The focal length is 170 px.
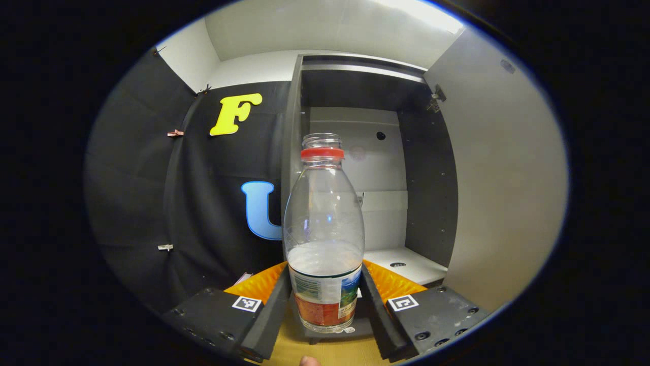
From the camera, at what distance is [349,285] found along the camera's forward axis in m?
0.10

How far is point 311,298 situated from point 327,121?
617 mm

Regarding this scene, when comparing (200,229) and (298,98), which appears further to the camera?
(200,229)

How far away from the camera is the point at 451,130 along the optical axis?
27.3cm

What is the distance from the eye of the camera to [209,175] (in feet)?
2.21

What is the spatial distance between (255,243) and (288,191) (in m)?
0.56

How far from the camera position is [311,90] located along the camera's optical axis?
1.442ft

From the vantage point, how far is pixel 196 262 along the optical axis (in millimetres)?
607

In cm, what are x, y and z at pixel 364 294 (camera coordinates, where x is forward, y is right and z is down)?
(9.0, 3.0, 8.9)

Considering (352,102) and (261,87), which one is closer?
(352,102)

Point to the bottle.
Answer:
(325,239)

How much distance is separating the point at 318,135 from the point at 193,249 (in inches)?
38.61

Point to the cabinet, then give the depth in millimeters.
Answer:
[365,168], 565 millimeters

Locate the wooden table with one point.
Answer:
(330, 351)

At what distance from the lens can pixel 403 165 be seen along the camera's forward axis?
569 millimetres

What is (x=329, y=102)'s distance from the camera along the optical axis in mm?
535

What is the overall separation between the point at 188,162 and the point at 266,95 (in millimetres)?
626

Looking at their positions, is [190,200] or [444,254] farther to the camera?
[190,200]

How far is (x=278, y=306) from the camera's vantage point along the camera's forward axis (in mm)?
73

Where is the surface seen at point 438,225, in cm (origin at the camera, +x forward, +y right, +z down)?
(34.0, 30.5, 12.1)
